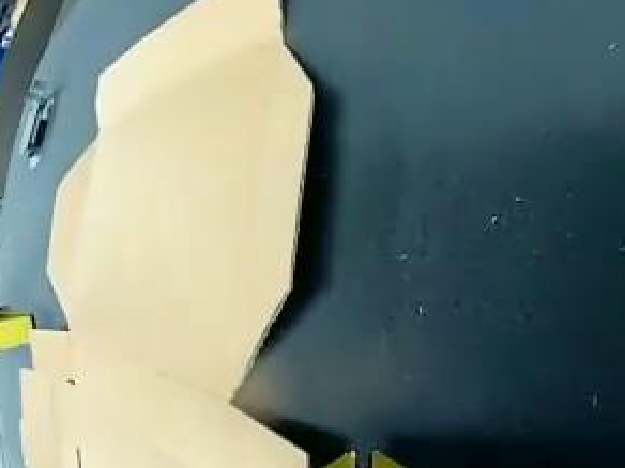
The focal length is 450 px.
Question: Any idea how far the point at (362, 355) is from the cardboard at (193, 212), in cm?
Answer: 10.0

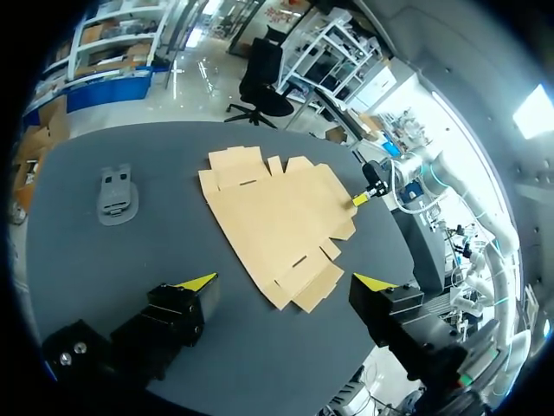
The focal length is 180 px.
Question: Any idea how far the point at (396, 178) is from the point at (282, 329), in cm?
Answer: 53.6

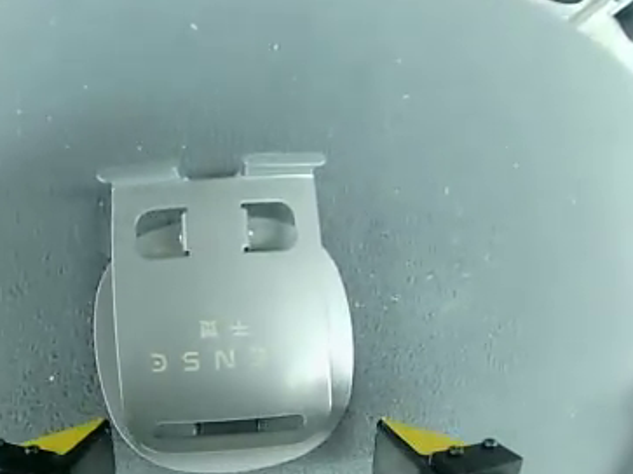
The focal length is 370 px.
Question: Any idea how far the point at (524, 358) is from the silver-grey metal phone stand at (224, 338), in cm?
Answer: 12.9

